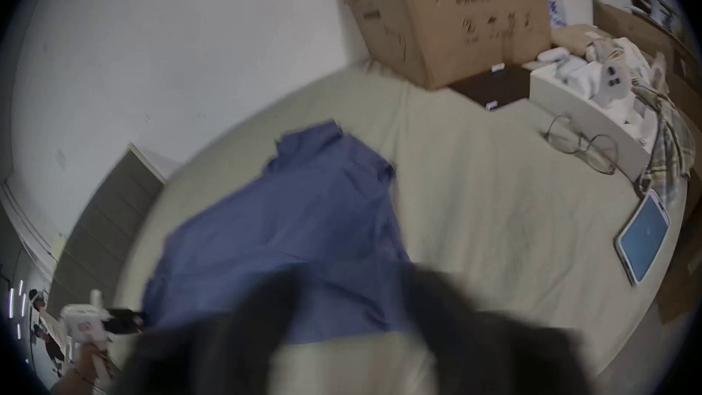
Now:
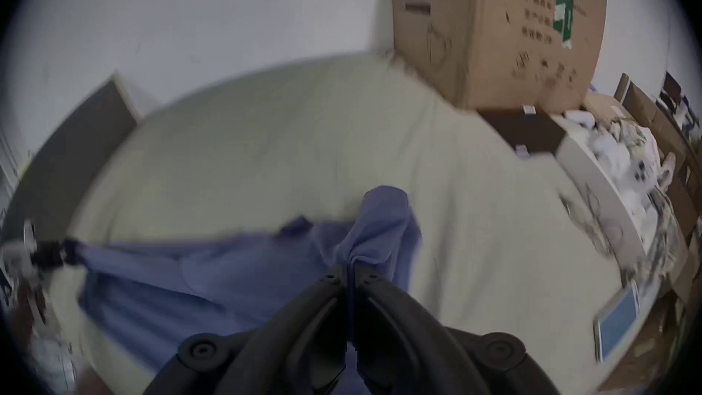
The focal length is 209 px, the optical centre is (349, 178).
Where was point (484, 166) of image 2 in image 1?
[454, 130]
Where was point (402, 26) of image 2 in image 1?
[368, 33]
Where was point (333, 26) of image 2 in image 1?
[310, 53]
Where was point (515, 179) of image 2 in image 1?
[488, 132]
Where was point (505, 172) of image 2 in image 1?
[476, 129]
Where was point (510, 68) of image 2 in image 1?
[463, 36]
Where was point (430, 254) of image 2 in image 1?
[411, 213]
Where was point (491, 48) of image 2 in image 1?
[436, 26]
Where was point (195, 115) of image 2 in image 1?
[213, 164]
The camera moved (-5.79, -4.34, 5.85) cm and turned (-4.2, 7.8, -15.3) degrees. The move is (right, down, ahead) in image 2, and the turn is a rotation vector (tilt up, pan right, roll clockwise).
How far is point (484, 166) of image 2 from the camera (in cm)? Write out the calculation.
Same point in image 1: (454, 130)
Lens distortion: too large to triangulate
Estimated depth ≈ 29.3 cm
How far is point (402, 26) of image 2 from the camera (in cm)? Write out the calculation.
Same point in image 1: (368, 33)
Lens distortion: too large to triangulate
Estimated depth ≈ 64.6 cm
